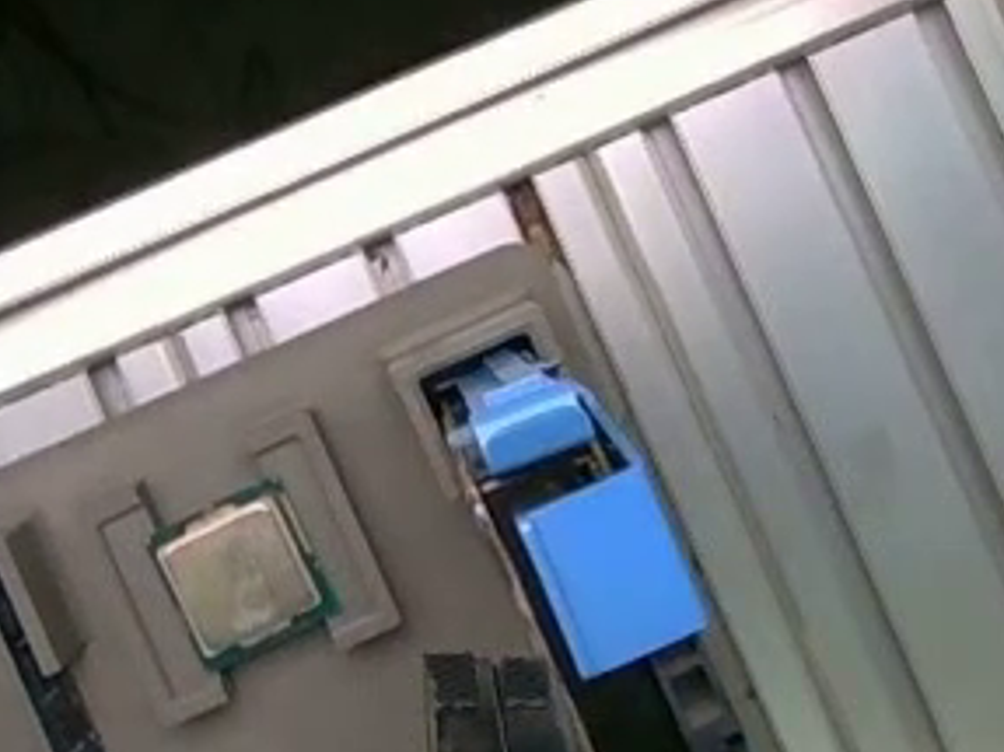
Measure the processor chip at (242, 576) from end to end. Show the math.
Real size ≈ 3.6 cm
Edges: (210, 507), (272, 640)
Apparent size = √((272 - 210)² + (640 - 507)²) = 147 px
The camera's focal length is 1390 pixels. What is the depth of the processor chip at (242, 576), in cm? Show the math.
Depth = focal length × real size / apparent size = 1390 × 3.6 / 147 = 34.0 cm
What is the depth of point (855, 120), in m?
0.366
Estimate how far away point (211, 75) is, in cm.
119.5
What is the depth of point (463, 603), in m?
0.352
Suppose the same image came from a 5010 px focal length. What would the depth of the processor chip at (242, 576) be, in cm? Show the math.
Depth = focal length × real size / apparent size = 5010 × 3.6 / 147 = 122.7 cm
